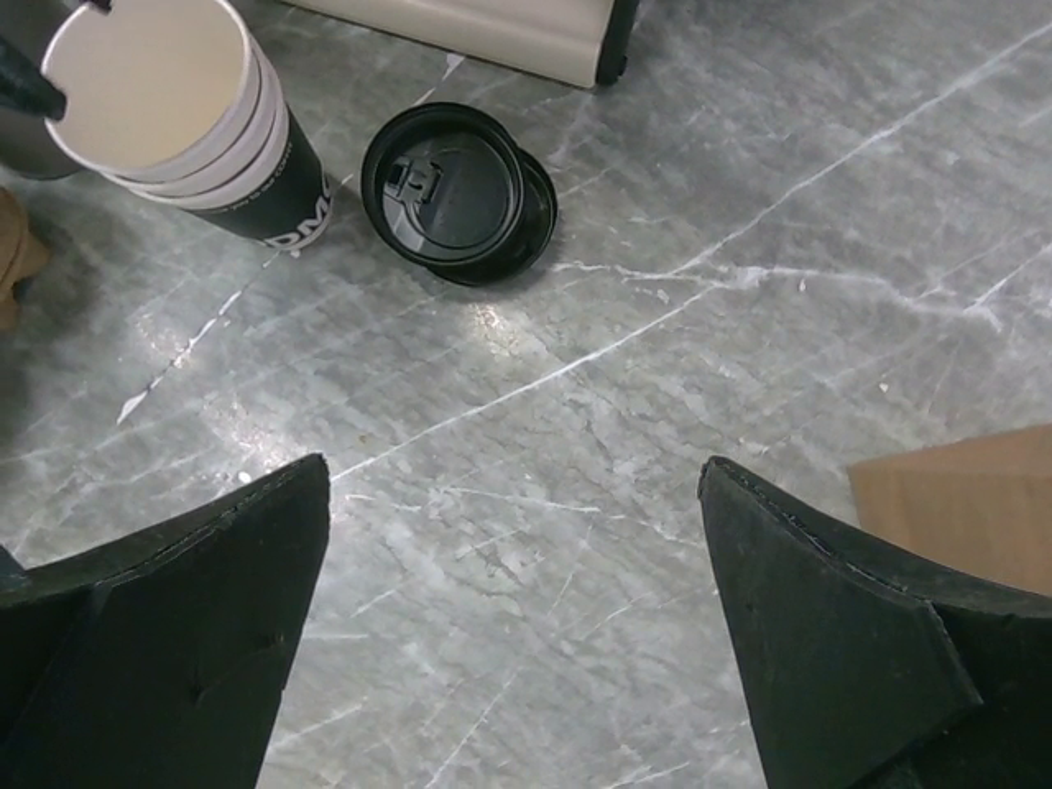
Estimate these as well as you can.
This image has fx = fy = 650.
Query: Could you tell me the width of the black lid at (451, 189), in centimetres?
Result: 11.0 cm
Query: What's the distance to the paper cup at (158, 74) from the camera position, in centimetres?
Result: 27.2 cm
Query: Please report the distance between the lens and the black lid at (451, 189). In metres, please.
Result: 0.371 m
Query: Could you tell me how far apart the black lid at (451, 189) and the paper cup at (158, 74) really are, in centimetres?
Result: 15.0 cm
